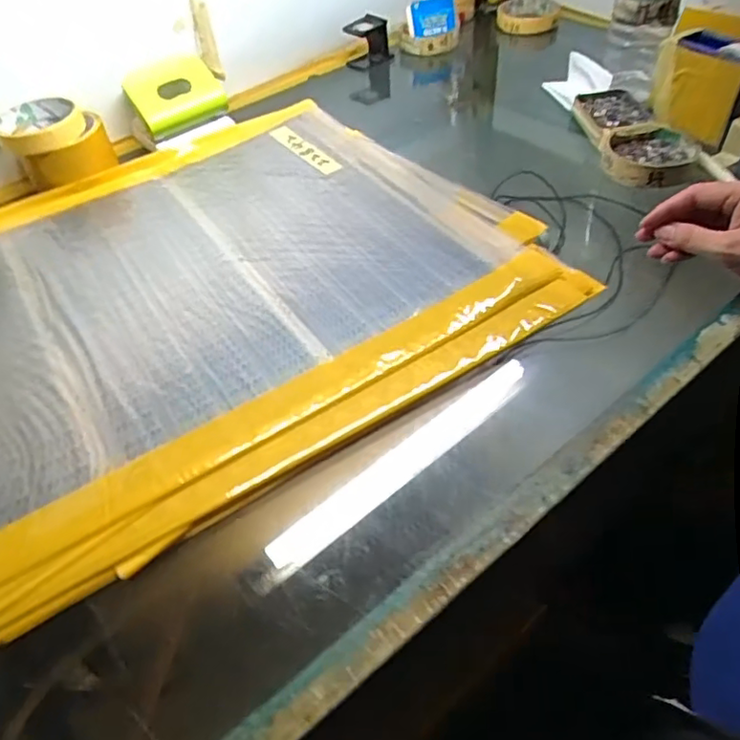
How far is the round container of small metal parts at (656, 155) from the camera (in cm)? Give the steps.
Endpoints: (599, 152), (700, 152)
Actual size: about 9.7 cm
Size in pixels = 700 - 599 = 101 px
Focal length: about 620 px
Depth = focal length * actual size / size in pixels = 620 * 9.7 / 101 = 59.5 cm
